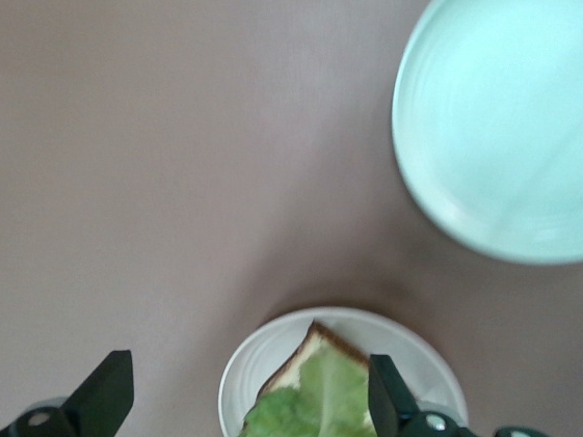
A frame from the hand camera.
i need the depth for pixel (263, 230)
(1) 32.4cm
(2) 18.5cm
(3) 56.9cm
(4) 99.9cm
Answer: (1) 32.4cm
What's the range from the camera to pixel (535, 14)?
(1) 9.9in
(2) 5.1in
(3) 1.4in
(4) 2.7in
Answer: (1) 9.9in
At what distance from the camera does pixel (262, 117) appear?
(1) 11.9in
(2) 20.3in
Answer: (1) 11.9in
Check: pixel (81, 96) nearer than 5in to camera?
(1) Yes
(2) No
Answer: (2) No
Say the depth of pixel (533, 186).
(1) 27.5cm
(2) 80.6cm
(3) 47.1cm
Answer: (1) 27.5cm
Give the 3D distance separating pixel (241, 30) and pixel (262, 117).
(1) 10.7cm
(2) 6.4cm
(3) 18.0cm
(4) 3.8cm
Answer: (2) 6.4cm
